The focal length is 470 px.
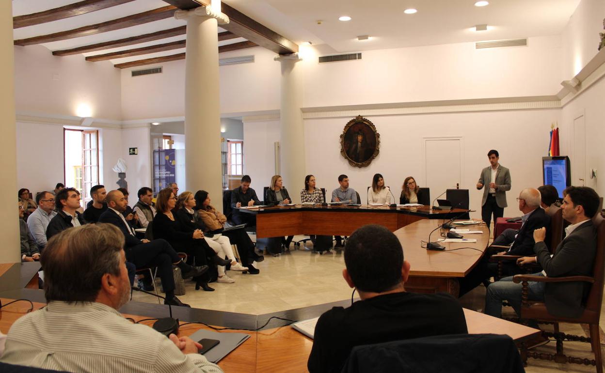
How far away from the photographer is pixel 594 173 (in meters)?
6.39

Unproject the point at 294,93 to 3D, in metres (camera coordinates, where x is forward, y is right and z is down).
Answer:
(10.89, -0.20, -2.15)

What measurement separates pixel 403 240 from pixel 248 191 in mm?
4705

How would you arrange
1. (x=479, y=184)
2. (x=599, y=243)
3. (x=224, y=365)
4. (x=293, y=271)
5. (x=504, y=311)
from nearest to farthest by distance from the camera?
1. (x=224, y=365)
2. (x=599, y=243)
3. (x=504, y=311)
4. (x=293, y=271)
5. (x=479, y=184)

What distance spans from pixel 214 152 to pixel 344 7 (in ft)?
10.2

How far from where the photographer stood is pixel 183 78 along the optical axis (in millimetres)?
12352

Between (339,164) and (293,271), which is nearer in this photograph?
(293,271)

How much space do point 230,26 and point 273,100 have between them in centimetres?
289

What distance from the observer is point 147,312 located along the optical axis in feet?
7.32

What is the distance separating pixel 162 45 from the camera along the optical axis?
11.1 meters

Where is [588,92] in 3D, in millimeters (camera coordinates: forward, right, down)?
(6934, 4226, -1385)

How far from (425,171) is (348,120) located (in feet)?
6.94

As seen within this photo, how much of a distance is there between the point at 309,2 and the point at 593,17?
399cm

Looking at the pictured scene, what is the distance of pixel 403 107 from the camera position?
10.5 meters

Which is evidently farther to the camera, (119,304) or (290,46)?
(290,46)

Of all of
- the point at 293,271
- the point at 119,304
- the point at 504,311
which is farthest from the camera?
the point at 293,271

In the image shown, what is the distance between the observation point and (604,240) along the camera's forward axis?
2.91 m

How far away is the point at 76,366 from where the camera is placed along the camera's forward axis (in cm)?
112

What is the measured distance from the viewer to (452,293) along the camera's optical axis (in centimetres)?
290

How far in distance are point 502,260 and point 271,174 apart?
26.6 feet

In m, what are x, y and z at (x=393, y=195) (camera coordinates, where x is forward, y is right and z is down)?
(10.54, 2.04, 0.20)

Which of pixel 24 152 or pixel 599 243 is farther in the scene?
pixel 24 152

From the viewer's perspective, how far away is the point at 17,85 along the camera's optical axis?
34.1ft
